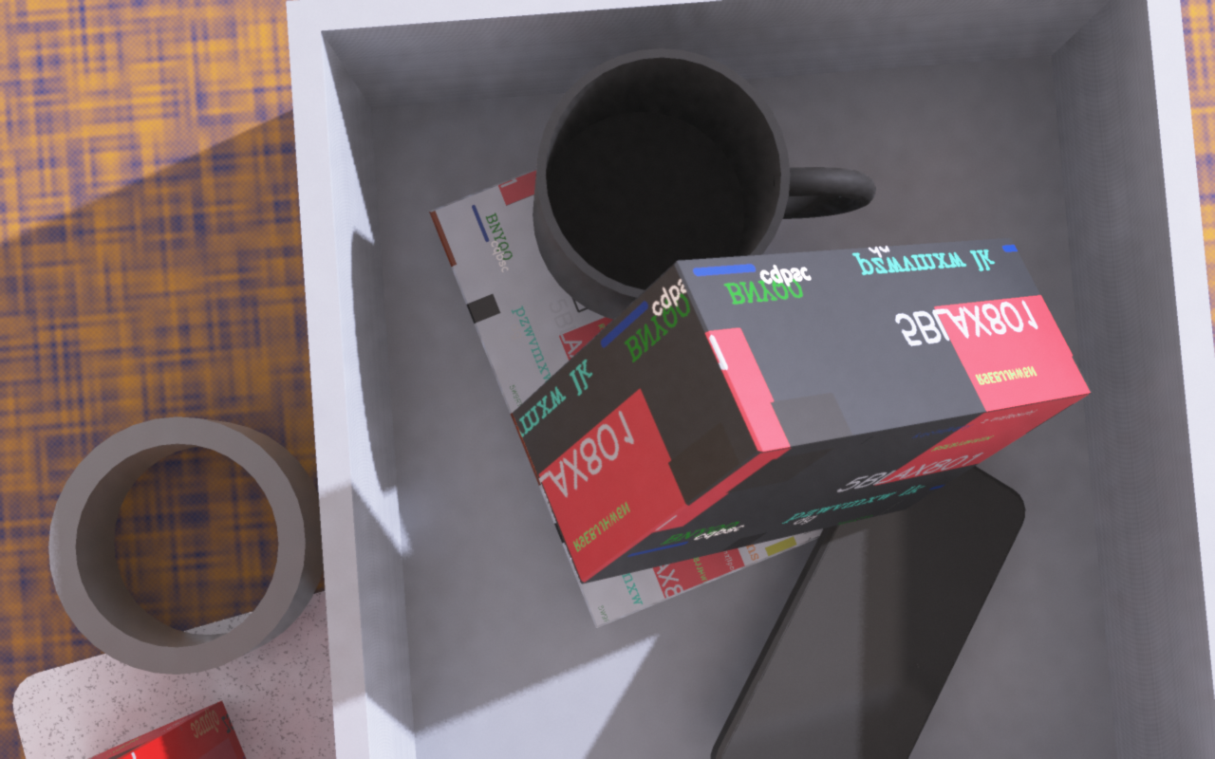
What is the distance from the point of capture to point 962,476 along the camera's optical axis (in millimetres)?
631

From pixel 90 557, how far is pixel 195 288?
0.382ft

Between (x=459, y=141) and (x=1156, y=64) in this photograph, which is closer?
(x=1156, y=64)

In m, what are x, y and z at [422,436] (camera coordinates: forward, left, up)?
(0.663, 0.074, -0.023)

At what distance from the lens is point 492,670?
0.658 meters

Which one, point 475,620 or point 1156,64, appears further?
point 475,620

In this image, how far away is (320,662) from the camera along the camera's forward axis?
661mm

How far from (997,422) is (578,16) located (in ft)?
0.641

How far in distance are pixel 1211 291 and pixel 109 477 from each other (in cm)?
44.4

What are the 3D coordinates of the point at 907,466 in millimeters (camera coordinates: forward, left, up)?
(540, -99, -29)

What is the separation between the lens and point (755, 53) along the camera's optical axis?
0.630 m

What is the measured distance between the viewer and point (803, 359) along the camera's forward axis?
47.4 centimetres

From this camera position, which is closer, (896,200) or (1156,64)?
(1156,64)

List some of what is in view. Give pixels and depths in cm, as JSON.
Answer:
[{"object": "mug", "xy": [667, 175], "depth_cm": 62.5}]

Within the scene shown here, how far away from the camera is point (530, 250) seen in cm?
62.9

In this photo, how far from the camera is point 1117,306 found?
61.1 cm

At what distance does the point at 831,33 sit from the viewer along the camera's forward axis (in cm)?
60.9

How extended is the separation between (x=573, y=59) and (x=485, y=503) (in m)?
0.179
